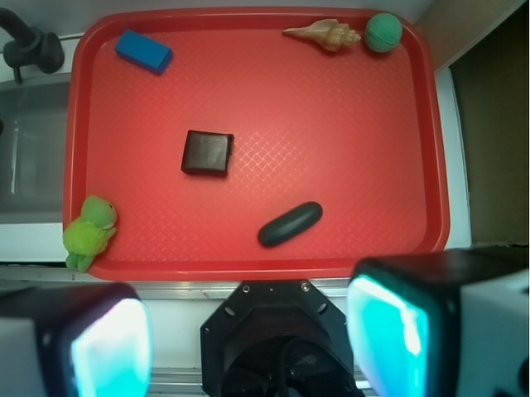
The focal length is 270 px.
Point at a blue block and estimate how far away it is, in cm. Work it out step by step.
Location: (143, 50)
Endpoints: (137, 65), (150, 39)
Apparent size = √((150 - 137)² + (65 - 39)²) = 29 px
Physical size ≈ 3.3 cm
Depth = focal length × physical size / apparent size = 270 × 3.3 / 29 = 30.7 cm
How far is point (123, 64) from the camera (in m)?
0.307
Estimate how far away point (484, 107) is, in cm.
27.8
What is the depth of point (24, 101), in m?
0.302
